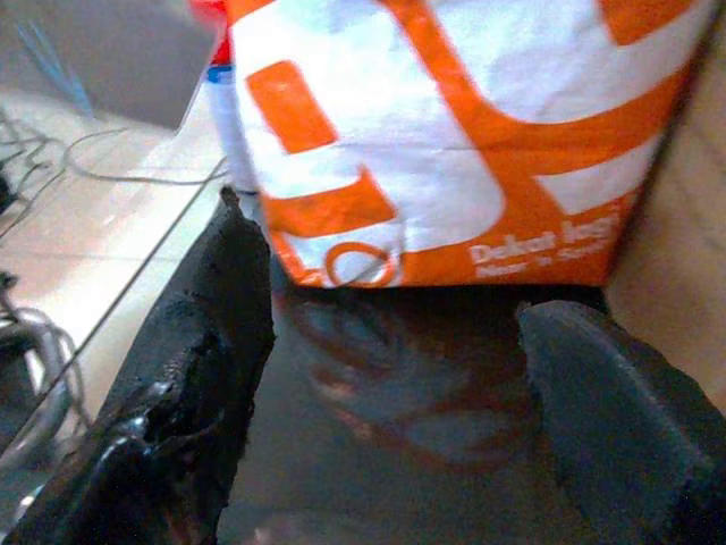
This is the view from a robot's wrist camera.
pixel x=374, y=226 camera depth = 33 cm
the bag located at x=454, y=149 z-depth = 28 cm
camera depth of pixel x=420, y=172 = 29 cm
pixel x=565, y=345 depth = 8 cm
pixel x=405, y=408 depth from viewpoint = 31 cm
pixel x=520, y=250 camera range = 32 cm
